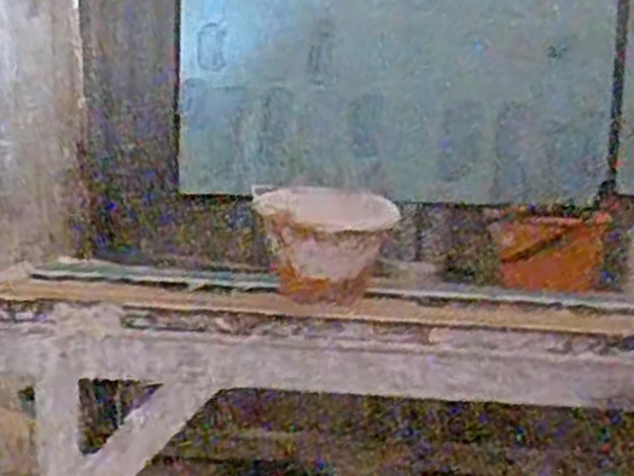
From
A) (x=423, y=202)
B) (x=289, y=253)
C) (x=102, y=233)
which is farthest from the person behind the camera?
(x=423, y=202)

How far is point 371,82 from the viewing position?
88.48 inches

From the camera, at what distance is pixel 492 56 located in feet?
7.238

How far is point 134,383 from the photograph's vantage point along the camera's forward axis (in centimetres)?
140.5

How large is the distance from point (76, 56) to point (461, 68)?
39.18 inches

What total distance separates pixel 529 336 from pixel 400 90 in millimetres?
1026

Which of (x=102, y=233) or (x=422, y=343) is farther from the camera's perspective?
(x=102, y=233)

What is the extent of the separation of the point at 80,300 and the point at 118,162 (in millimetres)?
903

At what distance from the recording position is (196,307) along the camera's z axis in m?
1.398

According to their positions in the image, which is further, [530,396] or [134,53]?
[134,53]

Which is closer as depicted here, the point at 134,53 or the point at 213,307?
the point at 213,307

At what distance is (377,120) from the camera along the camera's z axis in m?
2.271

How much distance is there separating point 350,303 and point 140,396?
392 mm

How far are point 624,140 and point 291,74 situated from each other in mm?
932

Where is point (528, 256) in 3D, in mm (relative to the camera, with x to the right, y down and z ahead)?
(461, 41, 1798)

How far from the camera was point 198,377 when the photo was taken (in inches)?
55.70

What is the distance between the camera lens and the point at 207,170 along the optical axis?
2.228m

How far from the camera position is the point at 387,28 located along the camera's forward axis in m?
2.211

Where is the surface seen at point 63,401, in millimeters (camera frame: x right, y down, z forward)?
(-429, 277, 1399)

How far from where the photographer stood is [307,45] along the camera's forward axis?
7.283 ft

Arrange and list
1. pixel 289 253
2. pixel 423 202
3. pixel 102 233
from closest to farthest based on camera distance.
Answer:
pixel 289 253, pixel 102 233, pixel 423 202

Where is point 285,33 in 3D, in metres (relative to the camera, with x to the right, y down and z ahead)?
(-0.084, -0.548, 2.210)

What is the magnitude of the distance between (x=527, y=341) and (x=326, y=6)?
3.819 feet
